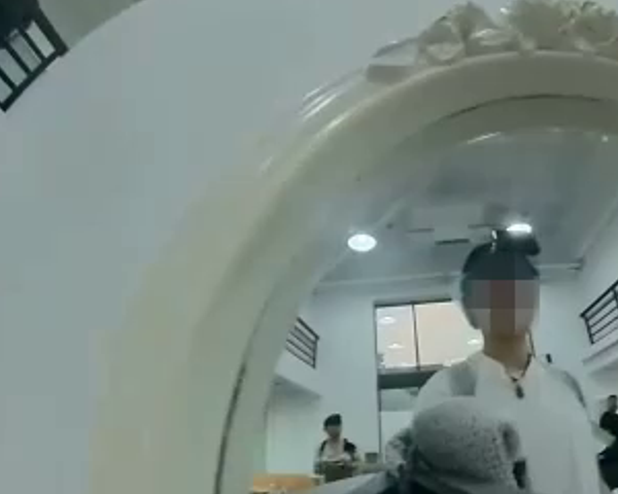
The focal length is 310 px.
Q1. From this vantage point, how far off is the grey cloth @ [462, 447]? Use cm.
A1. I'd say 8.7 cm.

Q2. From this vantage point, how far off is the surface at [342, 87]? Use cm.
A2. I'd say 18.0 cm.

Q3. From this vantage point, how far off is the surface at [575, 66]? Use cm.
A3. I'd say 16.2 cm.

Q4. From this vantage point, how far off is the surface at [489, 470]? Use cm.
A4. I'd say 7.7 cm.

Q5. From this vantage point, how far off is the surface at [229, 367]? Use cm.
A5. I'd say 12.8 cm.

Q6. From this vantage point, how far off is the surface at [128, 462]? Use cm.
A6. I'd say 10.1 cm.

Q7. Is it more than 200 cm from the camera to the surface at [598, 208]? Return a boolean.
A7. true

